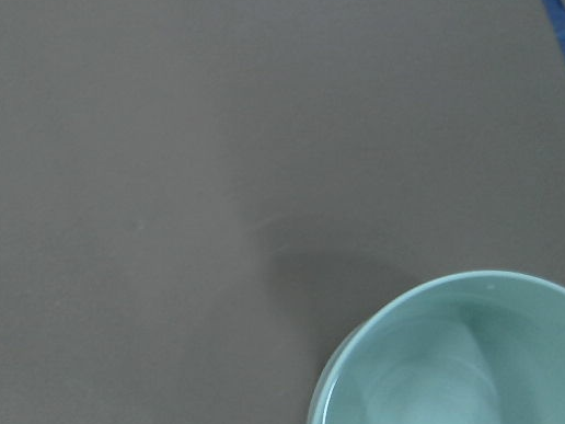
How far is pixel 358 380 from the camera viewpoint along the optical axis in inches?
7.77

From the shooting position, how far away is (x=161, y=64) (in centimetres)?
19.9

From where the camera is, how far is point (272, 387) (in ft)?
0.642

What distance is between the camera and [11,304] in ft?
0.605

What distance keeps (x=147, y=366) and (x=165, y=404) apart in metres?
0.016

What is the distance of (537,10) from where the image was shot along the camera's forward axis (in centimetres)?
22.4

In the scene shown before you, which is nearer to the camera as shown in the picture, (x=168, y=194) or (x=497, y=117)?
(x=168, y=194)

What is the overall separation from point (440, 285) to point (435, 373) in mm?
44

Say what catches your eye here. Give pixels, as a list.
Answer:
- water (470, 391)

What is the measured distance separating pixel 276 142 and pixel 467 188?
0.082 m

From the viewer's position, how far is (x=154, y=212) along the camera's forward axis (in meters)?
0.194

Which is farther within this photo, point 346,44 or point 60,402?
point 346,44

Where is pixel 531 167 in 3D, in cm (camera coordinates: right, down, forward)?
(10.6, -1.9, 21.8)

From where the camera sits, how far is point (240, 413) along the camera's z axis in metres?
0.193

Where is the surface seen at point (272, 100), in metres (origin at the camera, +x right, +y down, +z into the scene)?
(-0.004, -0.045, 0.204)

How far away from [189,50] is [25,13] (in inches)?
2.53

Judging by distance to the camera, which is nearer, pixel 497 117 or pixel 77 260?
pixel 77 260

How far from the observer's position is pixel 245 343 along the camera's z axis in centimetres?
19.5
